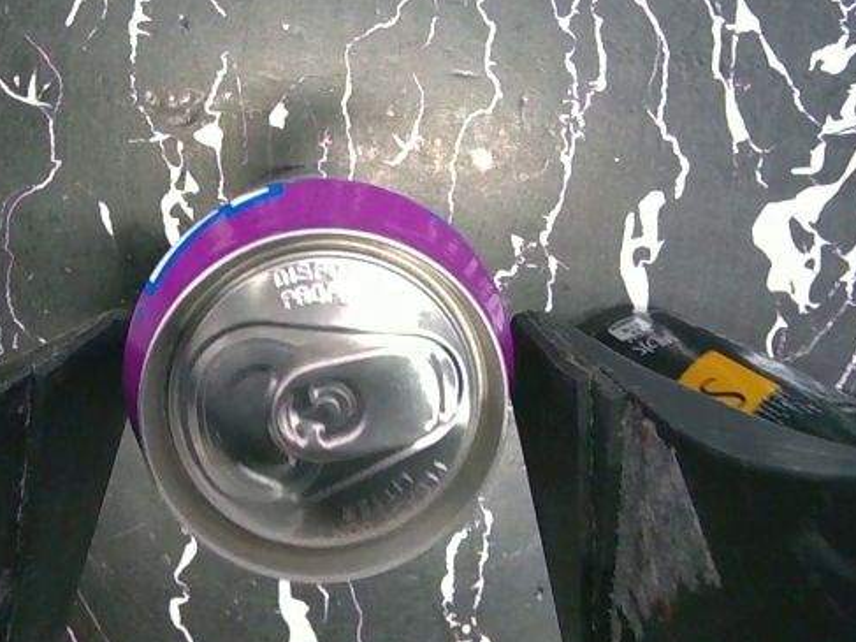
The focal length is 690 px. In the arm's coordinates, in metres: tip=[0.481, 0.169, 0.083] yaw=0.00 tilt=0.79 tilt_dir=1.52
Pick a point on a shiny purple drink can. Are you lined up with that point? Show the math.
Shiny purple drink can: pixel (319, 370)
Spot straight below the gripper: (324, 323)
Error right in the picture ~ -0.002 m
Error up in the picture ~ 0.004 m
Picture right, in the arm's axes = (cos(yaw), sin(yaw)) = (cos(0.00), sin(0.00)) = (1.000, 0.000)
Picture up, in the arm's axes = (-sin(yaw), cos(yaw)) = (0.000, 1.000)
Move = error right * picture right + error up * picture up = -0.002 * (1.000, 0.000) + 0.004 * (0.000, 1.000) = (-0.002, 0.004) m
New position = tip + move = (0.481, 0.169) + (-0.002, 0.004) = (0.479, 0.173) m
Length of the move = sqrt((-0.002)**2 + 0.004**2) = 0.004 m
Lined up (within 0.02 m)? 0.004 < 0.02, so yes
